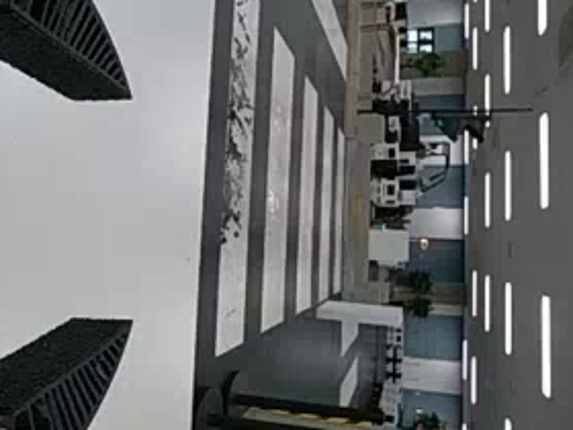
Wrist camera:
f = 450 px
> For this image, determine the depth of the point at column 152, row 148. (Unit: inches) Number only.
20.1
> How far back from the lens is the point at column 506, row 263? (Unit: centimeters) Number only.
812.0
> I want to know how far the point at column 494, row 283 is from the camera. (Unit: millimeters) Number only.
9281
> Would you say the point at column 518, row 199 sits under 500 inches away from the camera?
yes
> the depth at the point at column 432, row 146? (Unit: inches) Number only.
446.3
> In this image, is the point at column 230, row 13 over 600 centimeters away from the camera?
no
